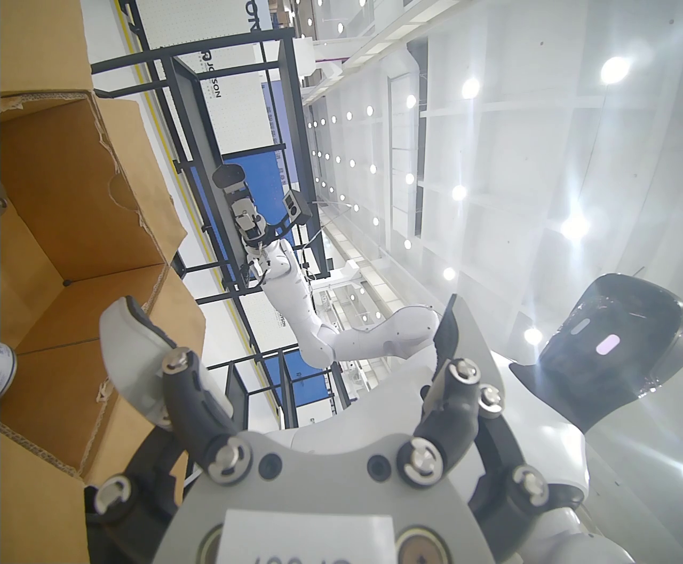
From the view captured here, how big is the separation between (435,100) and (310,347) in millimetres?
5894

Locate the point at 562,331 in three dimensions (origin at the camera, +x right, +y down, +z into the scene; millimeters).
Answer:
(421, 80, 435)

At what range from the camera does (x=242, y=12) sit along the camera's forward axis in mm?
2021

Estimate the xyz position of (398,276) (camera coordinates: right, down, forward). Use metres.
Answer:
(1.820, -0.248, 6.420)

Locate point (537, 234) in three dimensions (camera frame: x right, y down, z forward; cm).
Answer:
(335.0, -82.8, 391.6)

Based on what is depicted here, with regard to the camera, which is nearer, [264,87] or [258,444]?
[258,444]

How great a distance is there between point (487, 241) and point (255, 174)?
425.0cm

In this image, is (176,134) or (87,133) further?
(176,134)

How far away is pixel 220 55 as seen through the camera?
84.41 inches

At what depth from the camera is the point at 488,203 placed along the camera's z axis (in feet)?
14.473

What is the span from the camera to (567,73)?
298.7cm

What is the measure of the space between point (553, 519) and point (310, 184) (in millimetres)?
988

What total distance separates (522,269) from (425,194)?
2.457 metres

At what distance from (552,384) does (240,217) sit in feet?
1.972

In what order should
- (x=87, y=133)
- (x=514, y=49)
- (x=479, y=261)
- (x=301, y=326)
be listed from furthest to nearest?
(x=479, y=261), (x=514, y=49), (x=301, y=326), (x=87, y=133)

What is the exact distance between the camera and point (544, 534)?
0.277 m

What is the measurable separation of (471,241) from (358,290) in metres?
2.938

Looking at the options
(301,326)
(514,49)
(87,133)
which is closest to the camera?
(87,133)

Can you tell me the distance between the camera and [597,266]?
10.965ft

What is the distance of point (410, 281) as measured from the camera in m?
6.097

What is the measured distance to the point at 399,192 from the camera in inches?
240.71

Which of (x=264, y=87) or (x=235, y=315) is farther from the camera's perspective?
(x=235, y=315)

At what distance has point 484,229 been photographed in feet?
15.294
